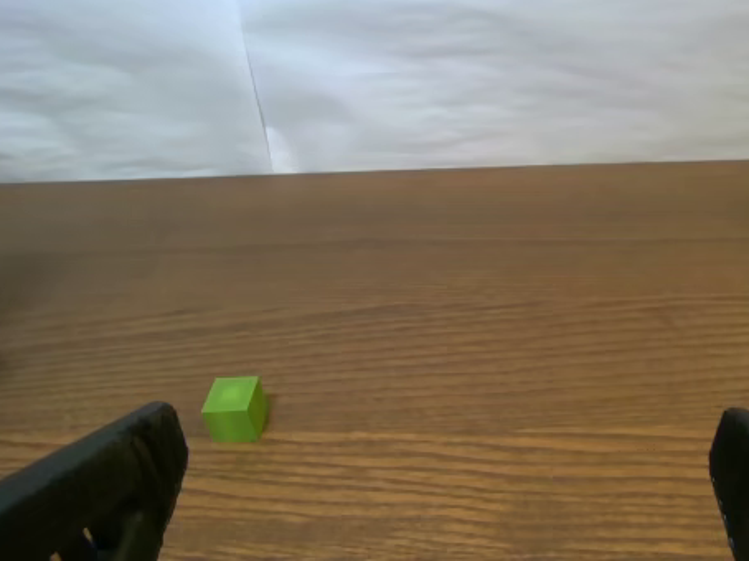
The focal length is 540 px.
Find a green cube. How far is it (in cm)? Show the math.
Location: (236, 403)
Edges: (202, 409), (266, 409)
Apparent span = 266 - 202 = 64 px
Actual span ≈ 3.5 cm
Distance from the camera = focal length * actual span / apparent span = 540 * 3.5 / 64 = 29.5 cm
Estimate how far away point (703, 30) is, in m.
0.547
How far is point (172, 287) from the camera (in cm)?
45.6
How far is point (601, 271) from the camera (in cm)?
44.7
